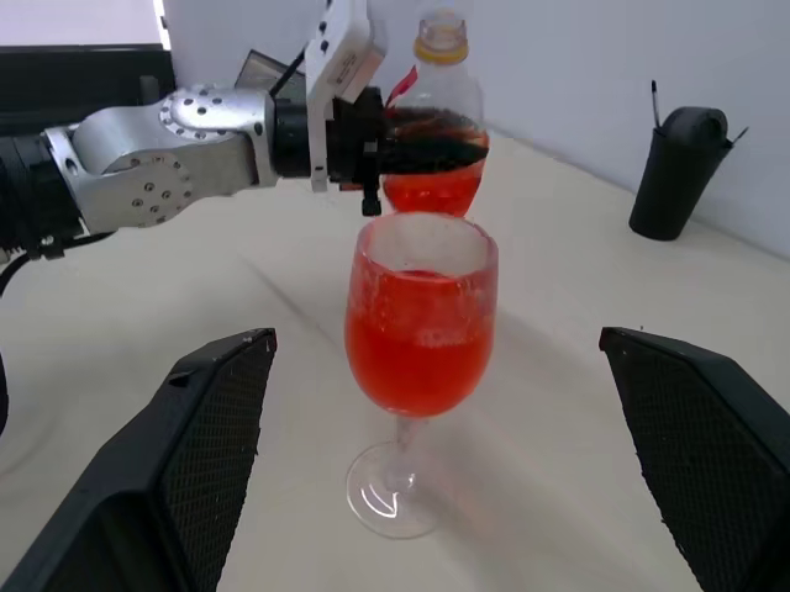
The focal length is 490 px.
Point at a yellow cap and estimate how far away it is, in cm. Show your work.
Position in the image: (440, 43)
Edge pixels: (417, 37), (465, 37)
Size in the image = 465 - 417 = 48 px
Actual size ≈ 2.8 cm
Distance from the camera = focal length · actual size / size in the image = 490 · 2.8 / 48 = 28.6 cm
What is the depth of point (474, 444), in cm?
33.2
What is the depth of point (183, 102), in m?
0.283
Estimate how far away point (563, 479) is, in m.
0.315
